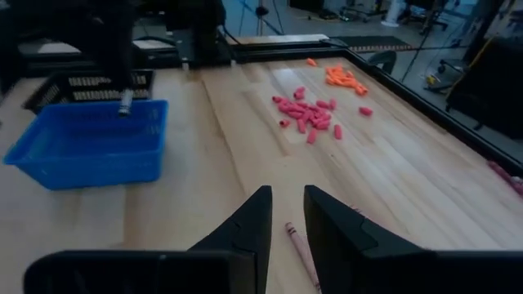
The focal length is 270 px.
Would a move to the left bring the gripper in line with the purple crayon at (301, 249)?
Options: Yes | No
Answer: No
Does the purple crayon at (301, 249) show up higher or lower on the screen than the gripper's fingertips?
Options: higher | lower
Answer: lower
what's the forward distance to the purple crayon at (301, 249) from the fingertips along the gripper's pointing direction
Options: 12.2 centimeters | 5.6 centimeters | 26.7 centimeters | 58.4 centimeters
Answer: 12.2 centimeters
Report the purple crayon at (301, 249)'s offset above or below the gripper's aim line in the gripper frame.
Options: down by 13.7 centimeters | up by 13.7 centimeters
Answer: down by 13.7 centimeters
